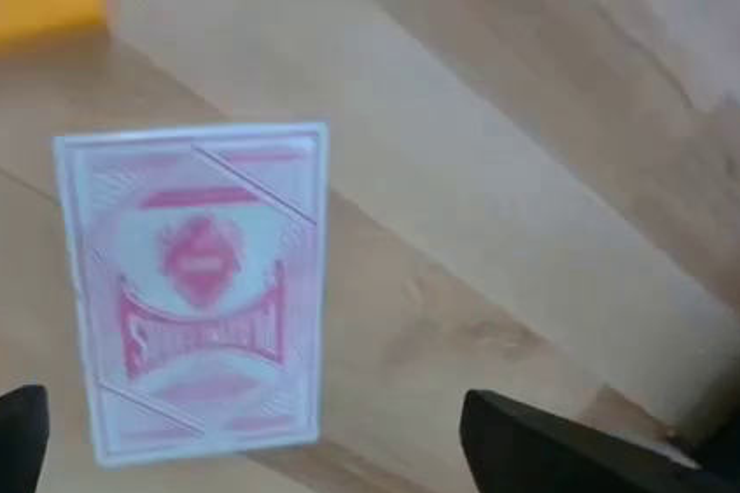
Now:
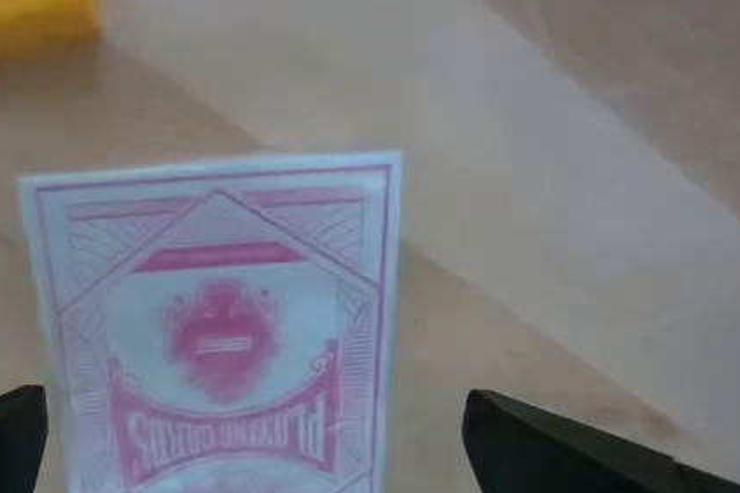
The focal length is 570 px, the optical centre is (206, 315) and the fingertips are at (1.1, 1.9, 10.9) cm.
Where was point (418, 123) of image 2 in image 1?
[340, 102]
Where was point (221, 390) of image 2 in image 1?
[199, 299]
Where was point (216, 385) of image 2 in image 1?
[195, 295]
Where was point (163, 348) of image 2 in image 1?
[157, 266]
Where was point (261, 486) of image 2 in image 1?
[229, 374]
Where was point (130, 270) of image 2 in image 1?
[133, 206]
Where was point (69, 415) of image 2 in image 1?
[87, 317]
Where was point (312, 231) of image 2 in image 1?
[264, 180]
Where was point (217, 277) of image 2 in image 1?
[196, 212]
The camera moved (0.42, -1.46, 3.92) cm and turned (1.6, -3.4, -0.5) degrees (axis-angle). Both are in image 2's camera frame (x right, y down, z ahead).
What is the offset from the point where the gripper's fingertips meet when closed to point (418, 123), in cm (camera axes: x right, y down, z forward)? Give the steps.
Same point in image 1: (340, 102)
Lens distortion: small
Corrected for the turn = (340, 102) rotated by (-1.6, 3.4, 0.5) degrees = (377, 118)
Parallax in x = 377 − 418 = -41 px
Pixels from centre = 377 − 206 = 171 px
Depth = (focal length × move right − pixels from centre × move ahead) ÷ parallax = (570 × 0.42 − 171 × 3.92) ÷ (-41) = (239.4 − 670.32) ÷ (-41) = -430.92 ÷ (-41) = 10.5 cm
Right of the camera = (x − centre x) × depth ÷ focal length = (418 − 206) × 10.5 ÷ 570 = 3.9 cm
Down from the camera = (y − centre y) × depth ÷ focal length = (123 − 315) × 10.5 ÷ 570 = -3.5 cm
Offset = (right, down, depth) − fingertips = (3.9, -3.5, 10.5) − (1.1, 1.9, 10.9) = (2.8, -5.4, -0.4) cm
Between the fingers? no
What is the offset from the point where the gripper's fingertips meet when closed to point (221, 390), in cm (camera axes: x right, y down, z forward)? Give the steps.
Same point in image 1: (199, 299)
Lens distortion: small
Corrected for the turn = (199, 299) rotated by (-1.6, 3.4, 0.5) degrees = (233, 315)
Parallax in y = 315 − 390 = -75 px
Pixels from centre = 315 − 315 = 0 px
Depth = (focal length × move down − pixels from centre × move ahead) ÷ parallax = (570 × (-1.46) − 0 × 3.92) ÷ (-75) = (-832.2 − 0) ÷ (-75) = -832.2 ÷ (-75) = 11.1 cm
Right of the camera = (x − centre x) × depth ÷ focal length = (221 − 206) × 11.1 ÷ 570 = 0.3 cm
Down from the camera = (y − centre y) × depth ÷ focal length = (390 − 315) × 11.1 ÷ 570 = 1.5 cm
Offset = (right, down, depth) − fingertips = (0.3, 1.5, 11.1) − (1.1, 1.9, 10.9) = (-0.8, -0.4, 0.2) cm
Between the fingers? yes
